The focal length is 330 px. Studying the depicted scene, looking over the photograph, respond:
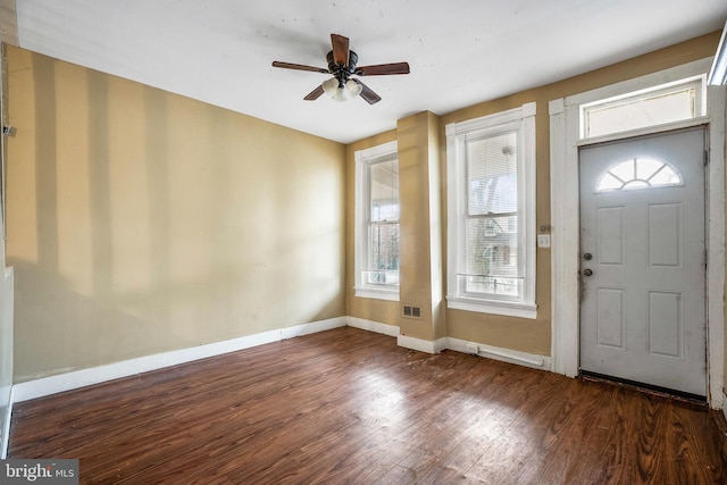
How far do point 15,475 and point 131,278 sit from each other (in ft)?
6.26

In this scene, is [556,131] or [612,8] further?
[556,131]

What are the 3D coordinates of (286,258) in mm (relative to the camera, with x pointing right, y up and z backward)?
(-1049, -218, -4480)

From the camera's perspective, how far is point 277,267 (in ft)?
14.4

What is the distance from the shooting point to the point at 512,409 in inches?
98.6

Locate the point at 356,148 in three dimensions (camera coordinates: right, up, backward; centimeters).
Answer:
(-12, 148, -514)

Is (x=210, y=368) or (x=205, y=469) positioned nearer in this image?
(x=205, y=469)

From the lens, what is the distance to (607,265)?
9.78ft

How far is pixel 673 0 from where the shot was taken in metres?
2.17

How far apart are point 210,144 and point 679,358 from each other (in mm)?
4893

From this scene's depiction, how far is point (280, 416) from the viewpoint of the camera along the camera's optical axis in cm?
242

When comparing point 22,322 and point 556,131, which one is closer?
point 22,322

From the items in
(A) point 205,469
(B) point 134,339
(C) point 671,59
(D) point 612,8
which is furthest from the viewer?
(B) point 134,339

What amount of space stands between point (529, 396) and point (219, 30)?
379 cm

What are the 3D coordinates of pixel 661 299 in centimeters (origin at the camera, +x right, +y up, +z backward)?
(248, -47, -273)

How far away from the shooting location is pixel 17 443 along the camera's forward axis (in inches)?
81.7

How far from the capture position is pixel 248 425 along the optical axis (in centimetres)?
231

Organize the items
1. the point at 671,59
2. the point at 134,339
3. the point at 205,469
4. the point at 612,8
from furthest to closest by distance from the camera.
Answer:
the point at 134,339 > the point at 671,59 > the point at 612,8 > the point at 205,469

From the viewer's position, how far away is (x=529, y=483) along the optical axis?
1.73 m

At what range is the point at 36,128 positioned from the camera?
8.95 ft

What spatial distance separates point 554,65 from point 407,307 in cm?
291

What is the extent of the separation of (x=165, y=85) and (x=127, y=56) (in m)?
0.52

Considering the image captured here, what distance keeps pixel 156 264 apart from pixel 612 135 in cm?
451
